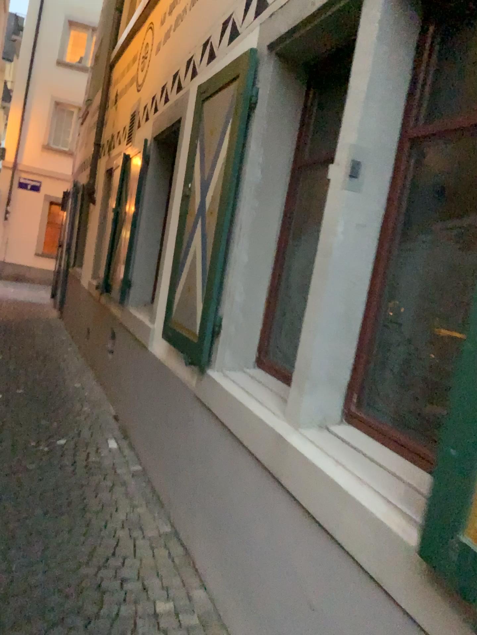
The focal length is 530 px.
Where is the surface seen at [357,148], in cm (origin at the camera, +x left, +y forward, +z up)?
(-38, 170, 52)

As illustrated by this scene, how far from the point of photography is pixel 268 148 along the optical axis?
2482mm

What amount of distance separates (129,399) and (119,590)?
7.07ft

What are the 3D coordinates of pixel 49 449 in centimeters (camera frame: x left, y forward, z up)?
(127, 358, -94)

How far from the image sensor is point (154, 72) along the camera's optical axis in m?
4.99

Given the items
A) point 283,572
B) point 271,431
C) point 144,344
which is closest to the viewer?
point 283,572

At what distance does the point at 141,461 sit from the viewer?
350 cm

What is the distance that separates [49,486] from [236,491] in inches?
56.6

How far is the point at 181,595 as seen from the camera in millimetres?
2172

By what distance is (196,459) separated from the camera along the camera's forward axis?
259 cm

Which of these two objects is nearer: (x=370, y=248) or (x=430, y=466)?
(x=430, y=466)

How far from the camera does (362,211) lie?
1739 mm

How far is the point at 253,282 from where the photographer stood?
8.27ft

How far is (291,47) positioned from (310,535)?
198cm

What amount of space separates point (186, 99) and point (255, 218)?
151 cm

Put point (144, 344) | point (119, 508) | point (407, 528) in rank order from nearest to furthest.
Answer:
point (407, 528), point (119, 508), point (144, 344)

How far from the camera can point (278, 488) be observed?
1.78 meters

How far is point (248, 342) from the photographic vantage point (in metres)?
2.56

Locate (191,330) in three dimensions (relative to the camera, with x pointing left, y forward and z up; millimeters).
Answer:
(249, 2854, -104)

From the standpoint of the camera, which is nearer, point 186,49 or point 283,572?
point 283,572

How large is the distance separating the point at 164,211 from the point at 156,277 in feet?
1.89

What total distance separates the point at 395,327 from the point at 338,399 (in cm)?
31

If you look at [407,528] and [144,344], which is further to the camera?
[144,344]
